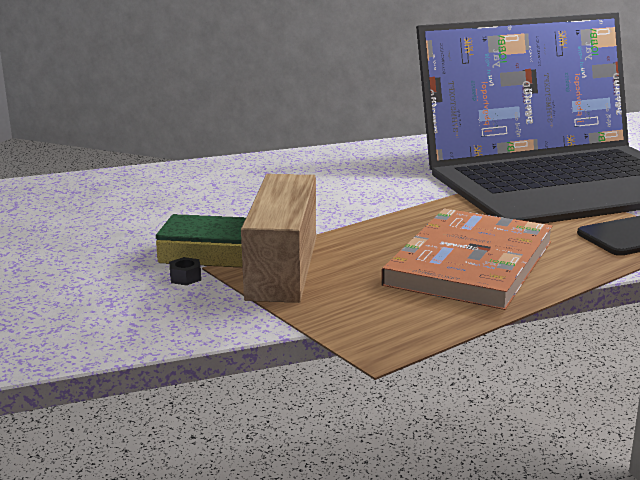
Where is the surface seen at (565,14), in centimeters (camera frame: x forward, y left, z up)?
(312.2, -82.2, 75.5)

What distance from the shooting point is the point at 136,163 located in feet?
12.92

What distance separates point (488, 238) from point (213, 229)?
304 mm

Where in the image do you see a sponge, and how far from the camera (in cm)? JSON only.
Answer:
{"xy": [201, 240], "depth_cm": 100.5}

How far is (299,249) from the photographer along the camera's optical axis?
910 millimetres

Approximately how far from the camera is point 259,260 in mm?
918

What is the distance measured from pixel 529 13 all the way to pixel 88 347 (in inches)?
103.81

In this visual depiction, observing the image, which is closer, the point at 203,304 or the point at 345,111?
the point at 203,304

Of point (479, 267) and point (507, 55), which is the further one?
point (507, 55)

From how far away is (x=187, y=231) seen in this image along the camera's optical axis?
3.348 ft

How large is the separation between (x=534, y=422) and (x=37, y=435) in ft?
3.69

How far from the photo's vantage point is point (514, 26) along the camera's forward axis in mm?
1318

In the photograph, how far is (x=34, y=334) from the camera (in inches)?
34.66

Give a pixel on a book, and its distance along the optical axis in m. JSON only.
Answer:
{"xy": [469, 258], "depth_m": 0.981}

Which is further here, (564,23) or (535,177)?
(564,23)

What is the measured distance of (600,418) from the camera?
2.14 metres

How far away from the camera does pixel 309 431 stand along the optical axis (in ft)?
6.90

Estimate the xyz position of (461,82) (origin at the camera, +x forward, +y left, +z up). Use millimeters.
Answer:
(1298, -197, 219)

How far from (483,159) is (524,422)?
100.1 cm
